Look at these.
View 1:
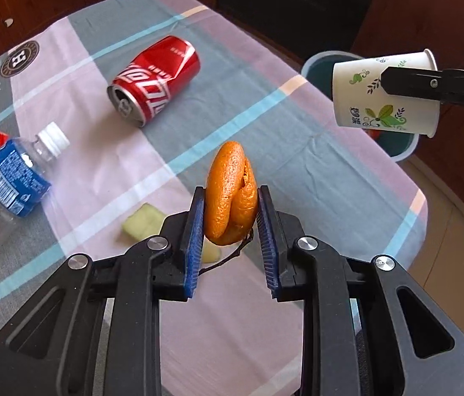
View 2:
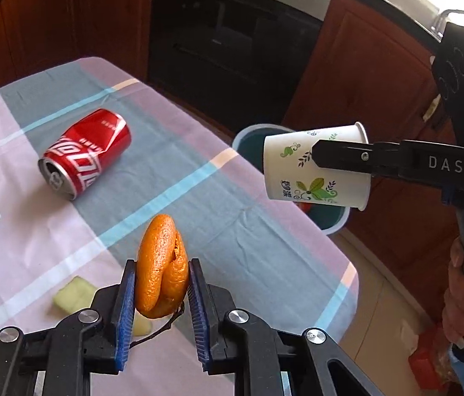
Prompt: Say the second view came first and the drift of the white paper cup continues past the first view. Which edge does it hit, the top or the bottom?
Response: the top

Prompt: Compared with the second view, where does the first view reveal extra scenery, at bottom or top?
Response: bottom

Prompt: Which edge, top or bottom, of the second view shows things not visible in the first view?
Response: top

